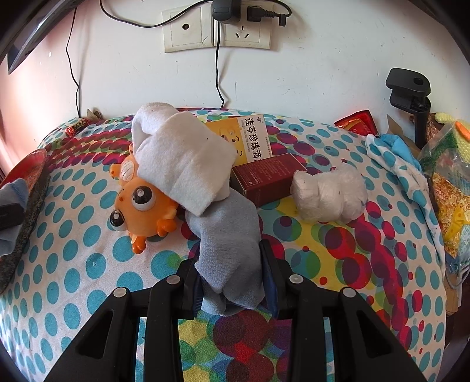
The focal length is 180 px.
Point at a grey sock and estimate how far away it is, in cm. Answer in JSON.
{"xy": [229, 235], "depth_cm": 9.4}
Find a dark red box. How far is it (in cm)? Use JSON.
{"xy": [267, 179], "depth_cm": 13.9}
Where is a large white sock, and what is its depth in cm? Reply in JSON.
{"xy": [185, 164], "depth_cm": 9.0}
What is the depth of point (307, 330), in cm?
4.7
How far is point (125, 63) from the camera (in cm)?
21.9
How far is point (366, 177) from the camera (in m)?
0.187
